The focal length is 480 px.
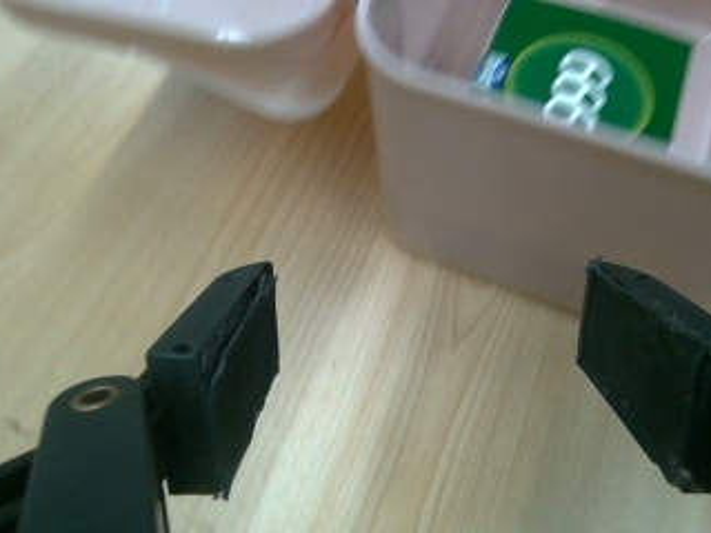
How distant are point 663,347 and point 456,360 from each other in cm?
15.3

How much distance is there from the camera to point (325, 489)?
208mm

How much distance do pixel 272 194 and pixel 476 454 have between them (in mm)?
165

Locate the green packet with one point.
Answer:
(601, 76)

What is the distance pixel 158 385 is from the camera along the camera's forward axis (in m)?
0.070

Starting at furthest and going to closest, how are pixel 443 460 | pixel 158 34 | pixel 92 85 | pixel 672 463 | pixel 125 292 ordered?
pixel 92 85 > pixel 125 292 > pixel 443 460 > pixel 158 34 > pixel 672 463

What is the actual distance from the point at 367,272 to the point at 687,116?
202 mm

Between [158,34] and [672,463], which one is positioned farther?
[158,34]

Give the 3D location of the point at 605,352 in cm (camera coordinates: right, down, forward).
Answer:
(4.9, 1.7, 9.1)

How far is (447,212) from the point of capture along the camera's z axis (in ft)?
0.622

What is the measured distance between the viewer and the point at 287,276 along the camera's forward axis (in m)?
0.245

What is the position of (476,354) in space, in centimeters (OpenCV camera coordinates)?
(5.7, 4.1, 22.5)

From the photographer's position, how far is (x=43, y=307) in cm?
24.8

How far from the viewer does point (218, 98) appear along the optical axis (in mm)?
290

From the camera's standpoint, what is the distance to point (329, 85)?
0.179m

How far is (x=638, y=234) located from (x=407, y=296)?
0.113 metres

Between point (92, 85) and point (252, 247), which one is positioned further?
point (92, 85)

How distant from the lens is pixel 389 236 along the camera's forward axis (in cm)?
24.9
